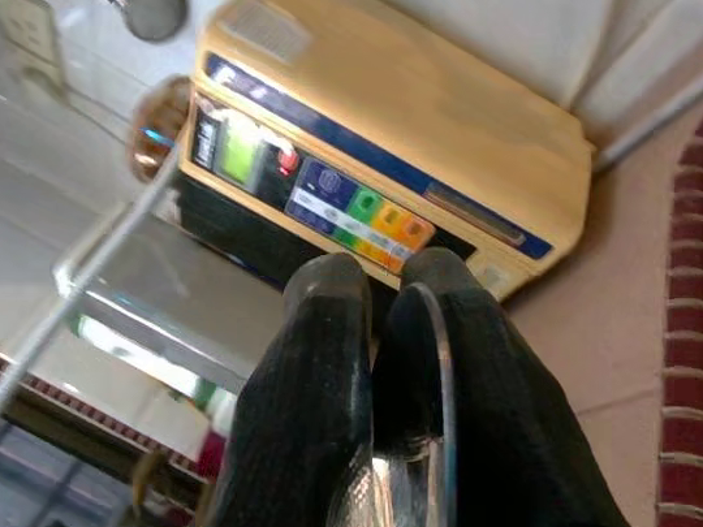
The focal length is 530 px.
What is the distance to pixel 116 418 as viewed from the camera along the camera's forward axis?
835 millimetres

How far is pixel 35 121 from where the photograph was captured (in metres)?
0.831

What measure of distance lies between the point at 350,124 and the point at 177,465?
0.704m

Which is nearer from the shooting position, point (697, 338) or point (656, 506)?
point (656, 506)

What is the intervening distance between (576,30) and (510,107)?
8.2cm

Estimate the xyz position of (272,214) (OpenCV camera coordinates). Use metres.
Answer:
(-0.062, -0.039, 0.411)

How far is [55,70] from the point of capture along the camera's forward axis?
27.99 inches

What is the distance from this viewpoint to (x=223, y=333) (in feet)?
1.554

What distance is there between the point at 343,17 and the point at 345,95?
0.249 ft

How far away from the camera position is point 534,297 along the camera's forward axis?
15.24 inches

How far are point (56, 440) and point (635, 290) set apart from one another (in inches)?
34.35

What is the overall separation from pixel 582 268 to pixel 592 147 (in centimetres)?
9.8

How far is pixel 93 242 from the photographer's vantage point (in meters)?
0.466

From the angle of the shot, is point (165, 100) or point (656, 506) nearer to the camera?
point (656, 506)

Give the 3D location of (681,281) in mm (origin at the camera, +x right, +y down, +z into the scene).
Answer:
(161, 9, 251)

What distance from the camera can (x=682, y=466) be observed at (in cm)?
19.8

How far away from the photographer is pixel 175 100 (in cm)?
48.9

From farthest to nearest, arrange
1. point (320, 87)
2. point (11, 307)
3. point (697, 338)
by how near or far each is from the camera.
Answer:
1. point (11, 307)
2. point (320, 87)
3. point (697, 338)

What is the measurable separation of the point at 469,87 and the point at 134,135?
12.38 inches

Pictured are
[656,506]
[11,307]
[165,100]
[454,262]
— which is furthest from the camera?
[11,307]

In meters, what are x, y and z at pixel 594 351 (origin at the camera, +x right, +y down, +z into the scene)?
(0.133, 0.049, 0.284)

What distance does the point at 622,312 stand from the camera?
27.7 cm
